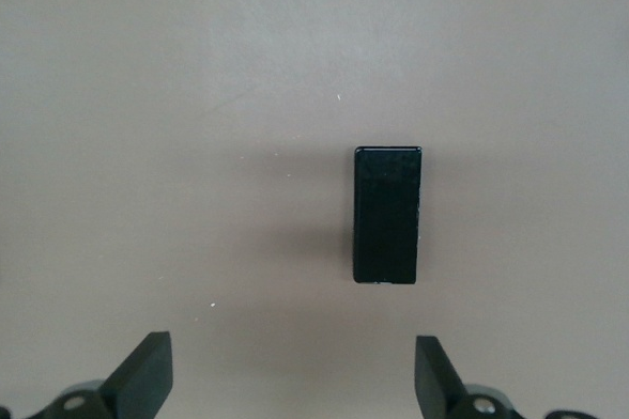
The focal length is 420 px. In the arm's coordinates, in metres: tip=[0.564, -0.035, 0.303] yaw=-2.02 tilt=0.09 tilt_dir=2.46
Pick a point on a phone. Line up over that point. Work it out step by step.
Phone: pixel (387, 170)
Where the gripper would land: (317, 192)
Gap right in the image ≈ 0.076 m
Gap up in the image ≈ 0.026 m
Image right, in the arm's axes = (cos(yaw), sin(yaw)) = (cos(-2.02), sin(-2.02)) = (-0.434, -0.901)
Image up, in the arm's axes = (-sin(yaw), cos(yaw)) = (0.901, -0.434)
Move = gap right × image right + gap up × image up = 0.076 × (-0.434, -0.901) + 0.026 × (0.901, -0.434) = (-0.010, -0.080) m
Target = tip + move = (0.564, -0.035) + (-0.010, -0.080) = (0.554, -0.115) m
Length of the move = √((-0.010)² + (-0.080)²) = 0.081 m
Lined up already (within 0.02 m)? 0.081 ≥ 0.02, so no
